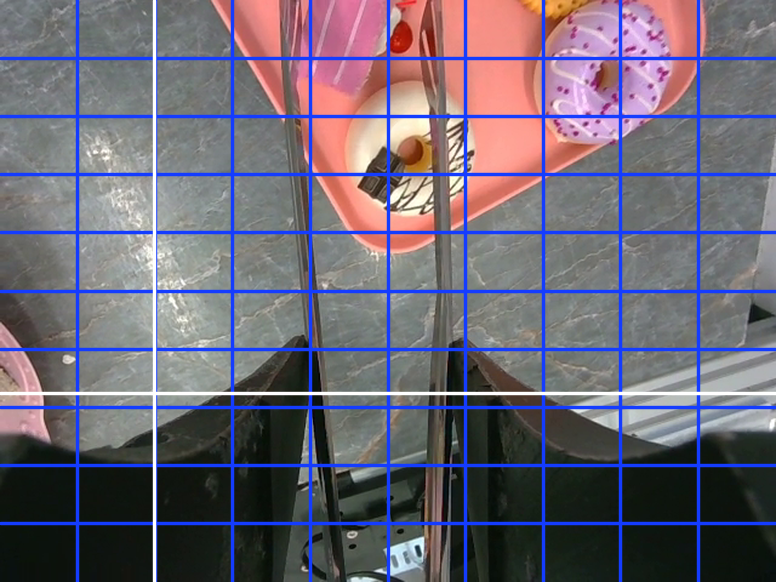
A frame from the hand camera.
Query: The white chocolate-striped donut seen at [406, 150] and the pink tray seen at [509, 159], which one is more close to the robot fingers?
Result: the white chocolate-striped donut
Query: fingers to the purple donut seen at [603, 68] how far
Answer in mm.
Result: 204 mm
